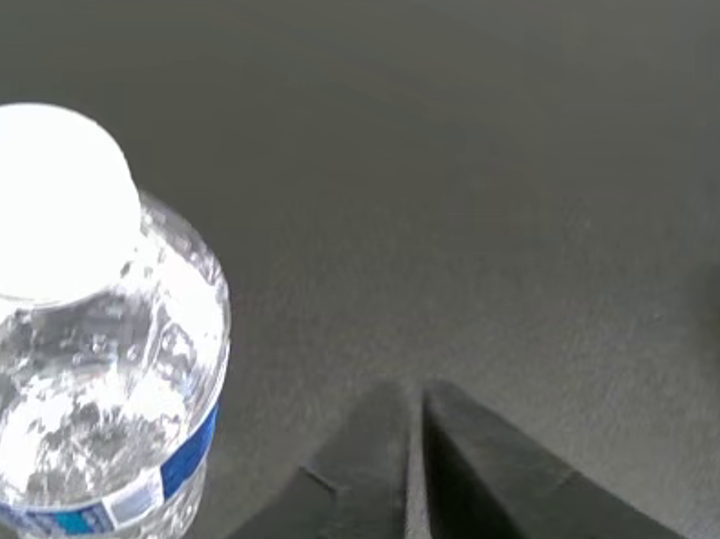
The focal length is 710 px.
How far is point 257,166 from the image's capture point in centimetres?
34.8

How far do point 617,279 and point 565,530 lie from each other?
0.327 m

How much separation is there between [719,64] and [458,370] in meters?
0.310

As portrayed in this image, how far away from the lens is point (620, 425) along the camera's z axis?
32.6 cm

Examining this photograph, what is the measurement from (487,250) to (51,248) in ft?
0.907

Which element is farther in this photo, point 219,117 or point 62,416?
point 219,117

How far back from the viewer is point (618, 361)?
343 mm

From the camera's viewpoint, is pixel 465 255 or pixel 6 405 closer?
pixel 6 405

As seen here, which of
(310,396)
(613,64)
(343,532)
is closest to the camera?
(343,532)

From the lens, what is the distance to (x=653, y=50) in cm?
46.9

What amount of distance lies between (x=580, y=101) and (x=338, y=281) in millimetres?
203

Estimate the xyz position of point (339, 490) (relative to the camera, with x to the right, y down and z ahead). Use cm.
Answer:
(-0.2, 2.1, 6.8)

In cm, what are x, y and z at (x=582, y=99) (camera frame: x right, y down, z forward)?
(13.3, -10.2, 42.9)

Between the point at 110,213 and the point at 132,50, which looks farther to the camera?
the point at 132,50

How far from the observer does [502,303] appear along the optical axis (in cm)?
34.3

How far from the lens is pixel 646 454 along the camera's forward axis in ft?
1.054

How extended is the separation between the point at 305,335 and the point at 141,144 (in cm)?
12.3

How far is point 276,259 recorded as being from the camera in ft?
1.066

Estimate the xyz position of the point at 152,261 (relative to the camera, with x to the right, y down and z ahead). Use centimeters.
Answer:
(-3.7, -0.1, 12.6)

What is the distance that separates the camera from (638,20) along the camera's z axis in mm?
482

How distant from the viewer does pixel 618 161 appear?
410 mm

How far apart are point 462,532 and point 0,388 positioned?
8.4 centimetres

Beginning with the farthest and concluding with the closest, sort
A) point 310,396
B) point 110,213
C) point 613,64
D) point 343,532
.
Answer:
point 613,64, point 310,396, point 110,213, point 343,532
